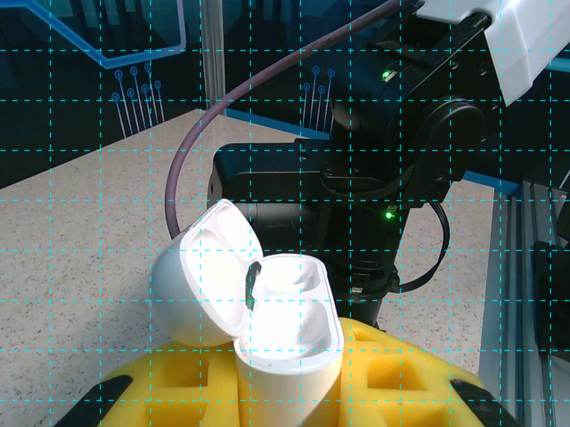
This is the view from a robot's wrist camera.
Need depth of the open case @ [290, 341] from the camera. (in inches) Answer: About 3 inches from the camera.
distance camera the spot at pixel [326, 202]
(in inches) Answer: About 7 inches.
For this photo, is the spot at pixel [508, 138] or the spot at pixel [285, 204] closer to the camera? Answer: The spot at pixel [285, 204] is closer.
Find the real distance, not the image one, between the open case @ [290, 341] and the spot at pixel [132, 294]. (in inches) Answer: I get 15 inches.
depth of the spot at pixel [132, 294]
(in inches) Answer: About 15 inches.
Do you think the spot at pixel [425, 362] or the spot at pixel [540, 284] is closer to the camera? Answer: It's the spot at pixel [425, 362].
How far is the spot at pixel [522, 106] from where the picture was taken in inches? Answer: About 24 inches.
